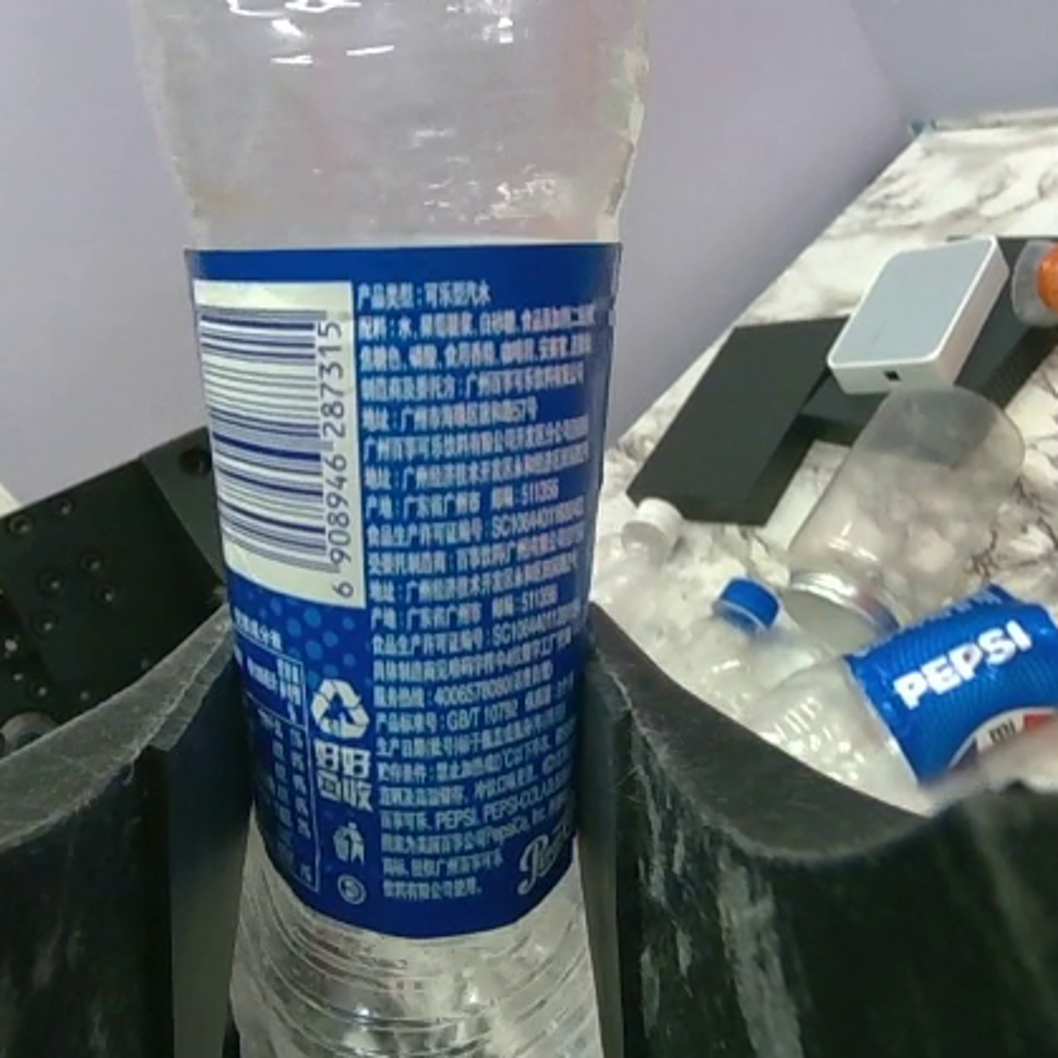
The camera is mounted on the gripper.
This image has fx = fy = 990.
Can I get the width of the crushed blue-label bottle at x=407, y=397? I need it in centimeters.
4.0 cm.

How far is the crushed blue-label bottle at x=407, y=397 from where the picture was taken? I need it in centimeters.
9.4 cm.

